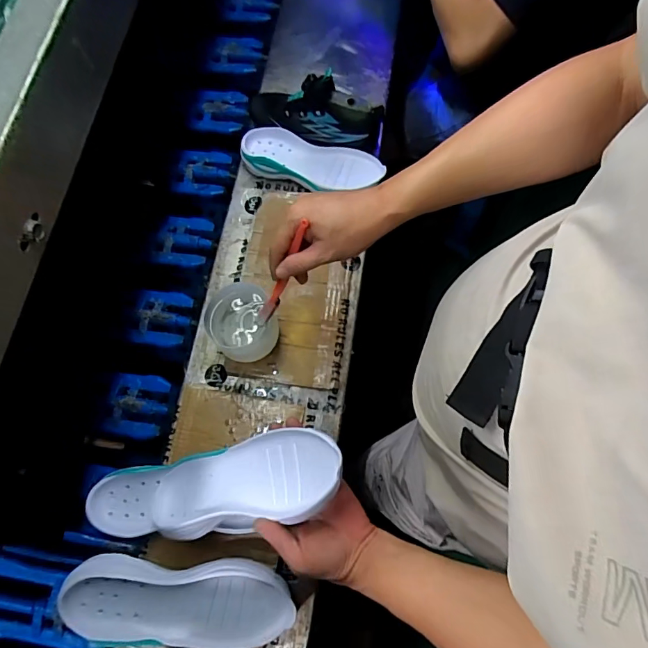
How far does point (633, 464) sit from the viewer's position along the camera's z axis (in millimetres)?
197

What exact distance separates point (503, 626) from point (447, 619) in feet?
0.15

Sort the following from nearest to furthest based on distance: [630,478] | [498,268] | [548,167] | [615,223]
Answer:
1. [630,478]
2. [615,223]
3. [498,268]
4. [548,167]

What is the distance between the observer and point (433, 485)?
0.52 meters

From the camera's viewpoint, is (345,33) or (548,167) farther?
(345,33)

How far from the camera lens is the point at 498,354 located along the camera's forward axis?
0.981ft

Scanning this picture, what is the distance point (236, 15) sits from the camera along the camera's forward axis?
2.916ft

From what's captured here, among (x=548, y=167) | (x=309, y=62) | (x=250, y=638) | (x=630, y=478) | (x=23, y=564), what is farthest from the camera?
(x=309, y=62)

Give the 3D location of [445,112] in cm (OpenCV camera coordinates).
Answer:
(26.6, -46.2, 96.1)

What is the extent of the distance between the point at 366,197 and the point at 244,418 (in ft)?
1.17

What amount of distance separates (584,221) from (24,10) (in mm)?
447

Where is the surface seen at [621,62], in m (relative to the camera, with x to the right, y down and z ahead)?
(0.229, -0.201, 0.337)

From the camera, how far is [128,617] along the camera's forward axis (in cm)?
49.8

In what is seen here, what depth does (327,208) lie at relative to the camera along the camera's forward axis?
0.41 meters

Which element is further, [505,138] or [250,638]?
[250,638]

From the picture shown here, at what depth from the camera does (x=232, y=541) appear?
559 mm

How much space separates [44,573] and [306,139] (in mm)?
752

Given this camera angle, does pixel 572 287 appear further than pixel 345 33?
No

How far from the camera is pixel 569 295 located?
24.8 centimetres

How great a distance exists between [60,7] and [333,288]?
0.44m

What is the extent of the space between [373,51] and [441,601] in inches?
34.94

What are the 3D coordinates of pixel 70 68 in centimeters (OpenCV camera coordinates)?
(-27.9, -28.1, 48.3)

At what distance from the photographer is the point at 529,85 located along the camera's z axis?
374mm
